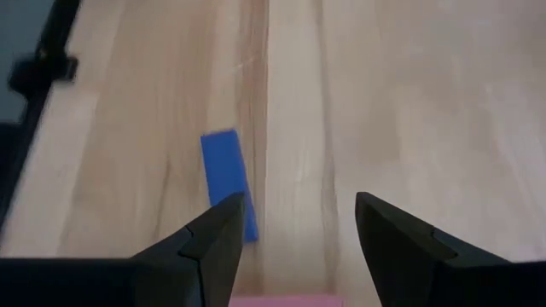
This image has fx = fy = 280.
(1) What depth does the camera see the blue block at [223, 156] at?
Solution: 18.4cm
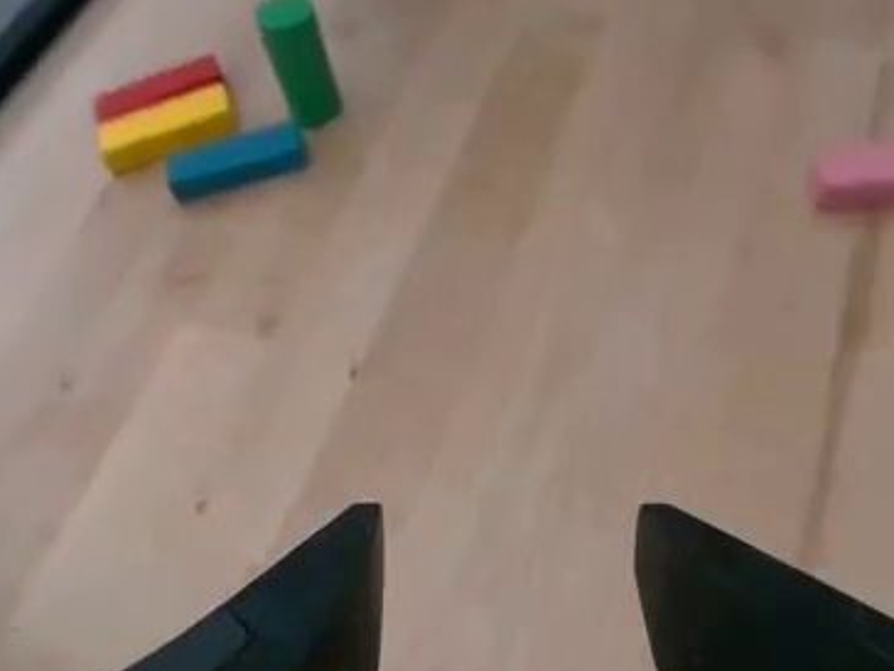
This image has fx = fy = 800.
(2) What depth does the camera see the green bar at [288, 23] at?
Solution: 38.3cm
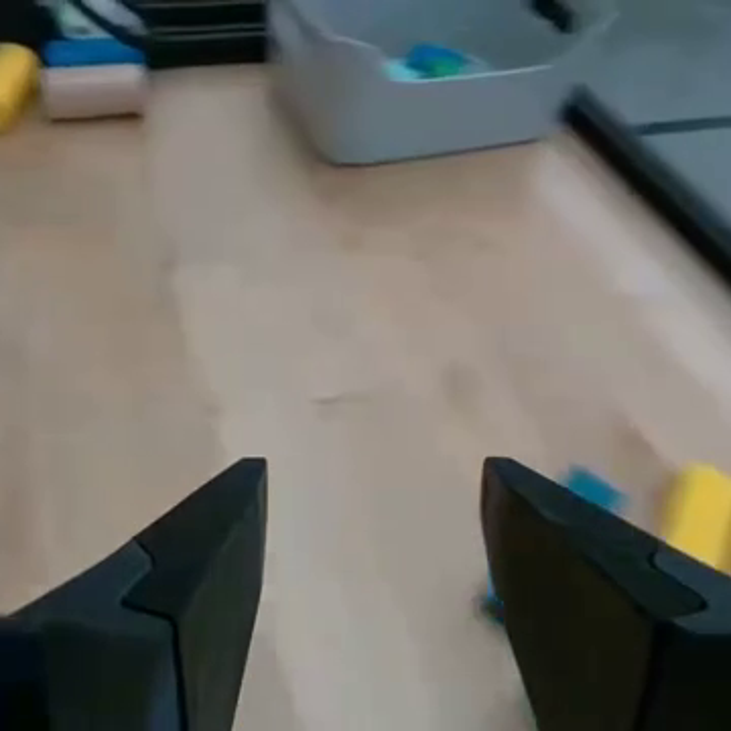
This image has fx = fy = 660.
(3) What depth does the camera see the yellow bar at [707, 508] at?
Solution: 26.2cm
